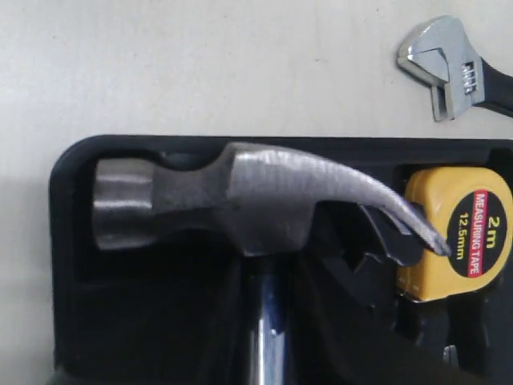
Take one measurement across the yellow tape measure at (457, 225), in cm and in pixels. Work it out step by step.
True size: about 5.5 cm
Edge pixels: (450, 294), (464, 167)
Size in the image = sqrt((464 - 450)^2 + (294 - 167)^2) = 128 px
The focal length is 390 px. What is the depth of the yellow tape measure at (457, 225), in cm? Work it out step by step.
Depth = focal length * true size / size in the image = 390 * 5.5 / 128 = 16.8 cm
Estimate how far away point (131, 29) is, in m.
0.138
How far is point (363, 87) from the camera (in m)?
0.192
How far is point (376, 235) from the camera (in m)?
0.150
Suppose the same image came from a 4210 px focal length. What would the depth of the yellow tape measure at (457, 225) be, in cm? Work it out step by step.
Depth = focal length * true size / size in the image = 4210 * 5.5 / 128 = 180.9 cm
